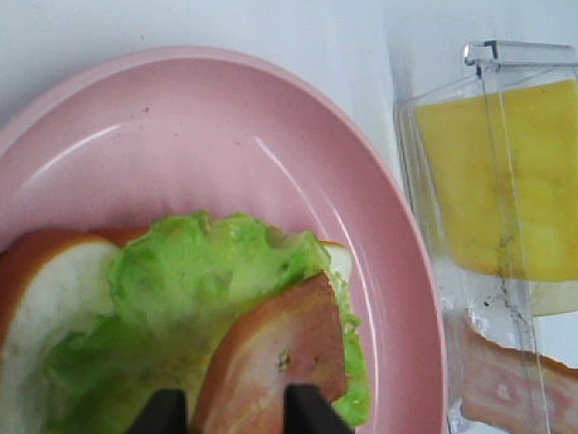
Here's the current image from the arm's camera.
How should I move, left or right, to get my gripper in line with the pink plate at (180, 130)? Left, judging by the image.
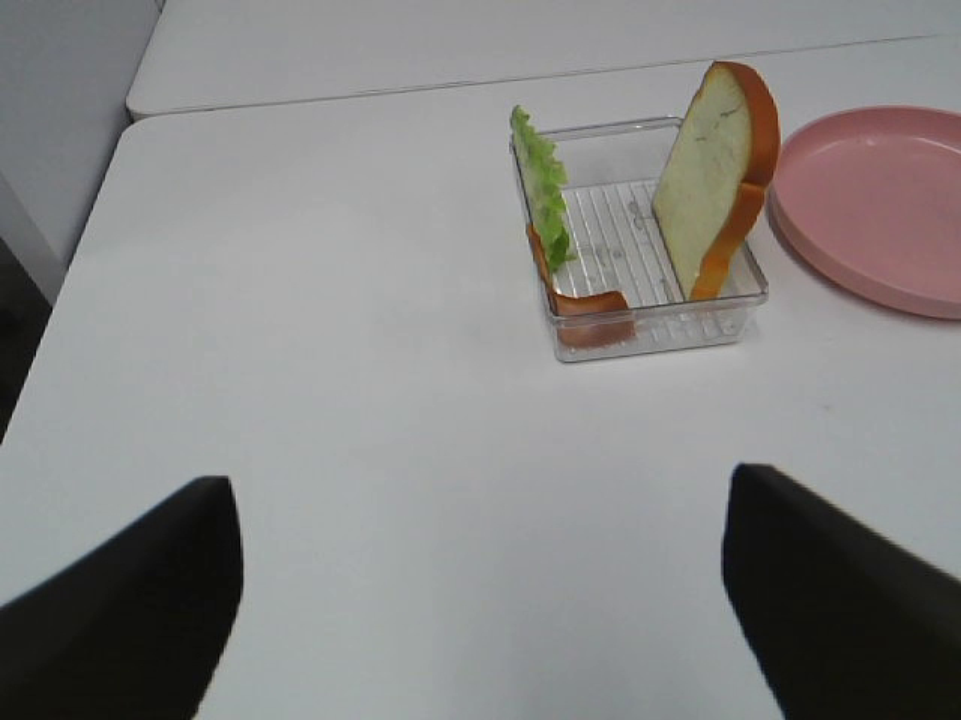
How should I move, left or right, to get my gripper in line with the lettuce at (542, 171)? Right, judging by the image.
